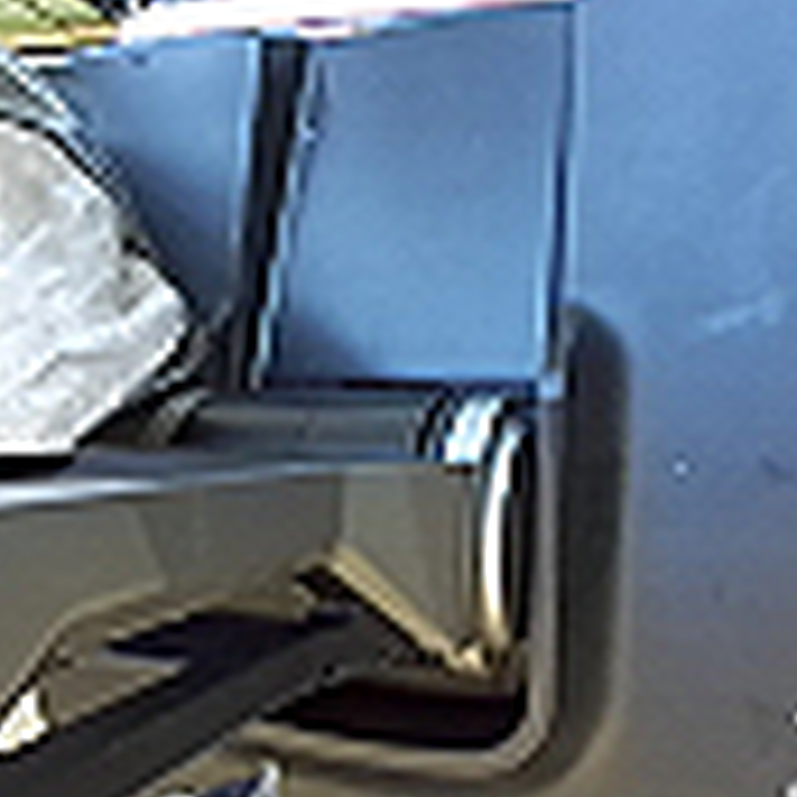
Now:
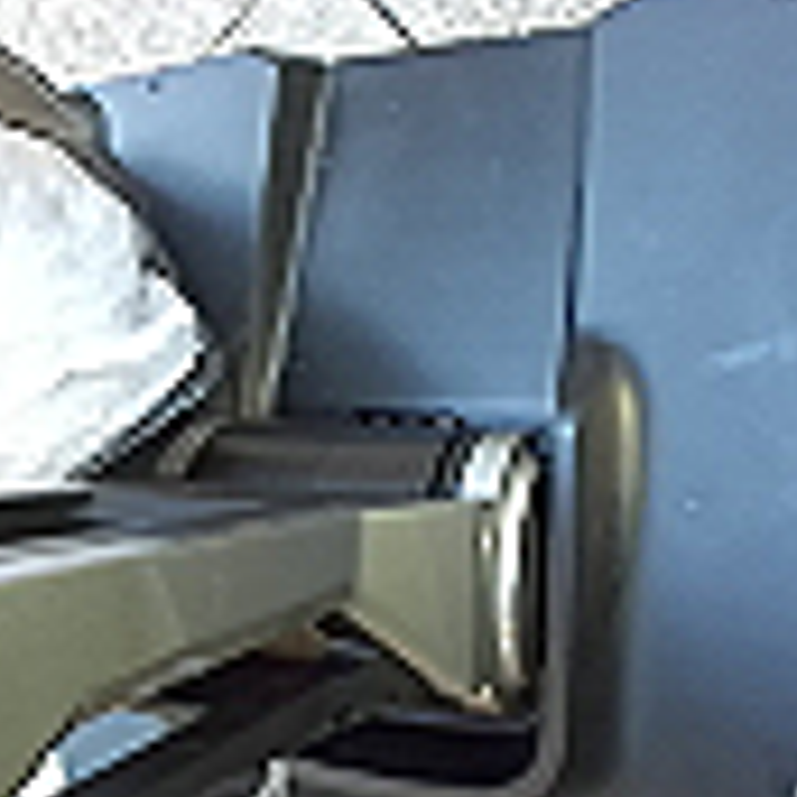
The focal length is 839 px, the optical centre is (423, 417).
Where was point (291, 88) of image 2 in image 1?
[272, 65]
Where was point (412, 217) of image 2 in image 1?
[397, 190]
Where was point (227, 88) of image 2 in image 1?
[209, 65]
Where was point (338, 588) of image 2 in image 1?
[319, 539]
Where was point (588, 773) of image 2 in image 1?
[578, 736]
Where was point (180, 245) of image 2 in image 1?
[161, 226]
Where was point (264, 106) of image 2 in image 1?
[245, 83]
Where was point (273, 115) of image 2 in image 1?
[255, 92]
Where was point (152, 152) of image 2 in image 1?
[136, 128]
